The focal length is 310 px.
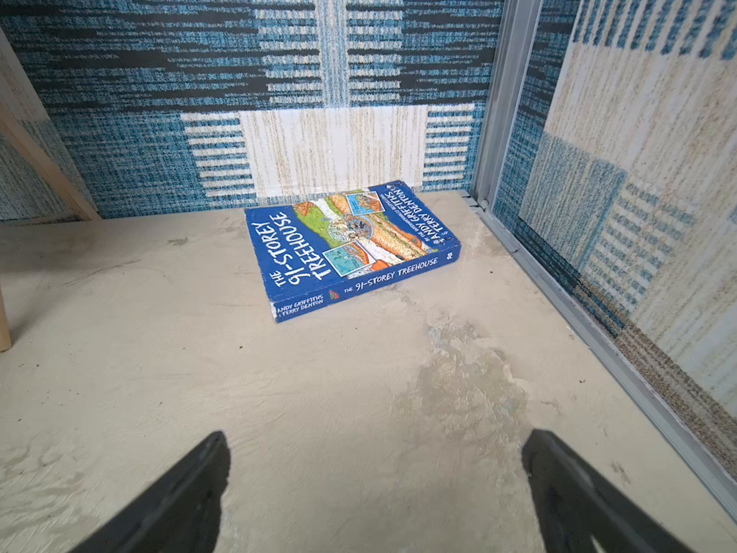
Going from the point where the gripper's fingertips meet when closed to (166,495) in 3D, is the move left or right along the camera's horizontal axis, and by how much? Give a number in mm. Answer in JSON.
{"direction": "left", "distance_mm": 49}

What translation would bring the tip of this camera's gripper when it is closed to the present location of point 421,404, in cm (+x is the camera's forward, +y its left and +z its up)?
(12.1, -3.3, -3.4)

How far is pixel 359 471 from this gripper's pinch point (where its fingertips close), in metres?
0.109

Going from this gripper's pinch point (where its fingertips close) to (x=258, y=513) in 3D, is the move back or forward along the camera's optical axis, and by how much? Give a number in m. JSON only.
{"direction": "forward", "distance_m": 0.078}

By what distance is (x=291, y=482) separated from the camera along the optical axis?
184mm

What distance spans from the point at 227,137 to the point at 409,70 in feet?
0.838

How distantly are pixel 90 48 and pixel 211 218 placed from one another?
20.5 cm

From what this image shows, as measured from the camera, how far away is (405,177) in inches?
19.22

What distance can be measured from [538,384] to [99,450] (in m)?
0.295

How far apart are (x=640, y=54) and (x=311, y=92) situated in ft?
1.133

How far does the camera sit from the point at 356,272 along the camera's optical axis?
28.6 cm

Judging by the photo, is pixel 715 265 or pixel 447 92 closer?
pixel 715 265

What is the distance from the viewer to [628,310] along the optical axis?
0.952 feet

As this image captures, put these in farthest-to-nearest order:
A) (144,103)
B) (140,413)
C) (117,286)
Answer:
(144,103) → (117,286) → (140,413)

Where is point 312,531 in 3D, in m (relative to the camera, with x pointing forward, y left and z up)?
(0.167, 0.029, -0.126)

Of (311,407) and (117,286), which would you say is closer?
(311,407)

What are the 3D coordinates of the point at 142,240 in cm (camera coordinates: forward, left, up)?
(37.3, 26.3, 4.0)

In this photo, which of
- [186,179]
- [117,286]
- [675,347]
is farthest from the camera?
[186,179]

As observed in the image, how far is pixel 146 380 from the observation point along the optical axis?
23.5 cm

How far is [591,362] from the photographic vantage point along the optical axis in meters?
0.240

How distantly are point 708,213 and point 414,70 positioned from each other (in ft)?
1.124

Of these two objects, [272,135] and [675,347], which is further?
[272,135]

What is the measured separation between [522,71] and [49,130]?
595 mm

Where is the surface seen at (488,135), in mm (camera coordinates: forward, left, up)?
(445, -175, 192)

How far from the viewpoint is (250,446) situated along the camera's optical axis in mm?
199

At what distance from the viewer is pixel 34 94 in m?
0.369

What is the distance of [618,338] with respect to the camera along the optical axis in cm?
30.3
